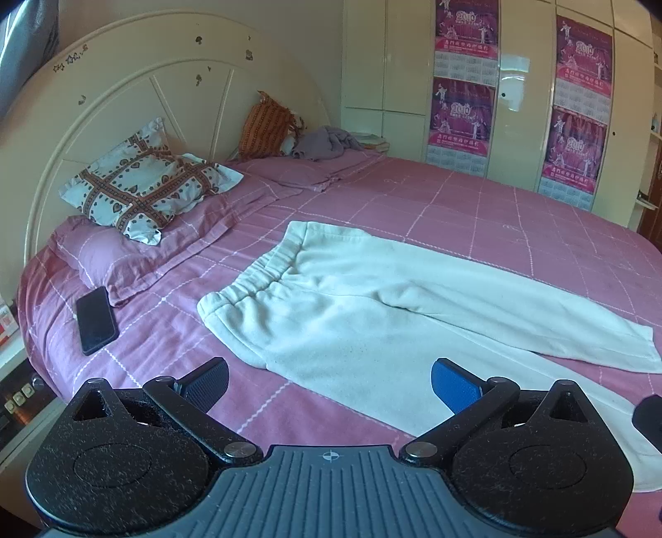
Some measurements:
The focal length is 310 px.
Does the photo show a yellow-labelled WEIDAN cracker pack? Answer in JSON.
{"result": false}
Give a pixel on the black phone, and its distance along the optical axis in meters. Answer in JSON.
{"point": [95, 320], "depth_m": 0.453}
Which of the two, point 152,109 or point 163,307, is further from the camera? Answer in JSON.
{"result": "point 152,109"}
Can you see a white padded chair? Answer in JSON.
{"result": false}
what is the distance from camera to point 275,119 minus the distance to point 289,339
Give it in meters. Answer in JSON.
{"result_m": 0.753}
